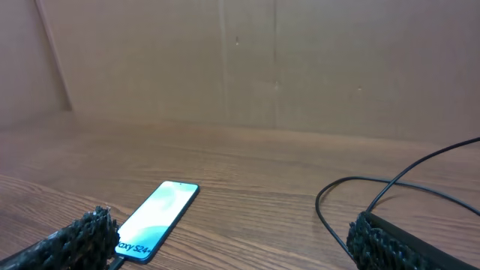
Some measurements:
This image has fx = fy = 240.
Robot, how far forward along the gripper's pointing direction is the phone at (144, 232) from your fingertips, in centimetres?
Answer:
17.9
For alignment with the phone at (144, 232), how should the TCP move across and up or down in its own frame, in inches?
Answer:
5.2 to the left, then 7.7 down
